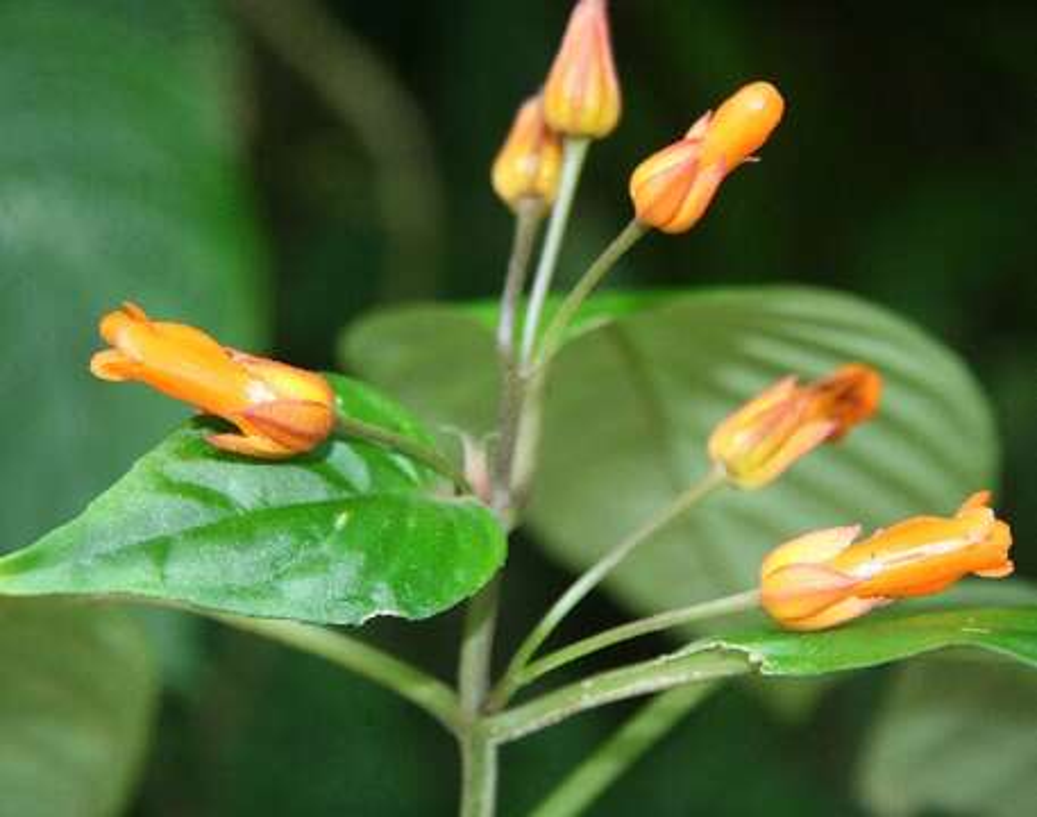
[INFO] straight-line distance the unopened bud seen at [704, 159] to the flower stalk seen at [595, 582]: 1.7 in
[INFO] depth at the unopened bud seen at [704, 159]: 11.9 in
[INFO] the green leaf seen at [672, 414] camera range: 15.7 in
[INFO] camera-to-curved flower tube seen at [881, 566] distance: 11.3 in
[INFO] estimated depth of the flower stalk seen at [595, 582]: 12.1 in
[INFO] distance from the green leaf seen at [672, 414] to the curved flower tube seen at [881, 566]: 4.5 in
